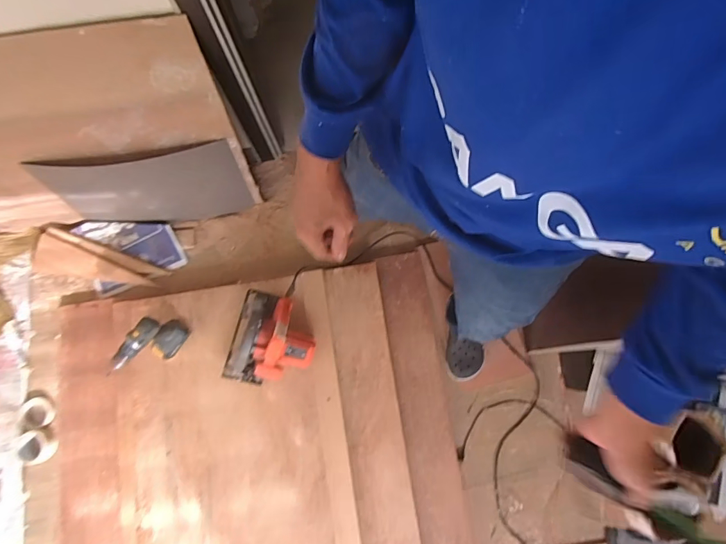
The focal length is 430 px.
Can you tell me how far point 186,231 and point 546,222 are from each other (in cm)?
138.8

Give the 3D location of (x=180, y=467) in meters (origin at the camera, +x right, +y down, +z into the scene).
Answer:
(-0.545, 0.584, 1.274)

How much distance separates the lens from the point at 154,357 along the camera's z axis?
4.337 feet

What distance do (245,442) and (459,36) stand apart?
4.319 ft

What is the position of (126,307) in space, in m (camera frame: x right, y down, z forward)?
(-0.785, 0.118, 1.411)

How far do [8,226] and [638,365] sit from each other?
1.793 meters

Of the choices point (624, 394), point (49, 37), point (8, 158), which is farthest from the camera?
point (8, 158)

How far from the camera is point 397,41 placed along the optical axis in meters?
0.375

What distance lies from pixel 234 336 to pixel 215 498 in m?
0.471

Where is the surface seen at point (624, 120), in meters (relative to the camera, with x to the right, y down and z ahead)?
(0.114, -0.066, 0.186)

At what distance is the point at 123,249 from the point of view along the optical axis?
1.434 metres

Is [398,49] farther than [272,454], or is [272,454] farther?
[272,454]

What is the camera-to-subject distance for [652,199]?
222 mm

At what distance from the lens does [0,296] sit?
1.415 meters

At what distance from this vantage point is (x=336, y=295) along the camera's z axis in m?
1.385

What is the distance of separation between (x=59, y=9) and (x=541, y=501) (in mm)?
1725

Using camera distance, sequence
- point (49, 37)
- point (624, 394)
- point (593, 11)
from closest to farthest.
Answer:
point (593, 11) < point (624, 394) < point (49, 37)

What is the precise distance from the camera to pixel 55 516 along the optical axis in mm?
1255

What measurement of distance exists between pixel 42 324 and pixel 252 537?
0.967m

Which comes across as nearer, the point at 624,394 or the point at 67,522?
the point at 624,394

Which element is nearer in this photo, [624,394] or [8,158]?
[624,394]

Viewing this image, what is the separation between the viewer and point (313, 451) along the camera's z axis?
4.192 ft

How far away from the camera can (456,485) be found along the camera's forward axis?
1.303 metres
